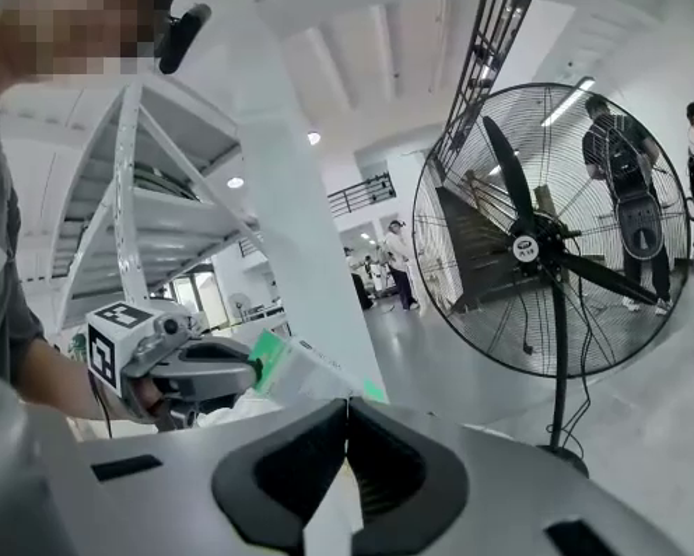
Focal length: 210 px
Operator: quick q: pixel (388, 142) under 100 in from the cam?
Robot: no
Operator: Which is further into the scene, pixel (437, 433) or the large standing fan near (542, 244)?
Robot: large standing fan near (542, 244)
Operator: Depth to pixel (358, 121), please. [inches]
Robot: 195.0
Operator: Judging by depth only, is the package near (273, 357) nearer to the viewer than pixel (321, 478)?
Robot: no
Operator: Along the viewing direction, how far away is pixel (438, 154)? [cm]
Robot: 56.4
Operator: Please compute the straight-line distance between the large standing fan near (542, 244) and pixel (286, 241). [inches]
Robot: 29.6
